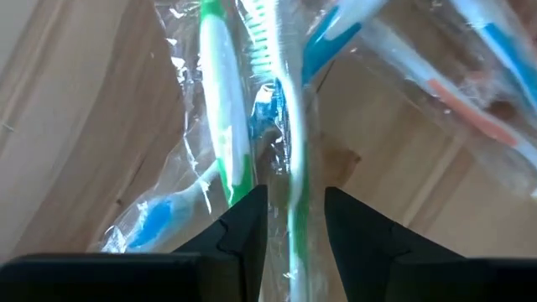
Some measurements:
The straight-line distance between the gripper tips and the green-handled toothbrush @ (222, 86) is 5.2 centimeters.
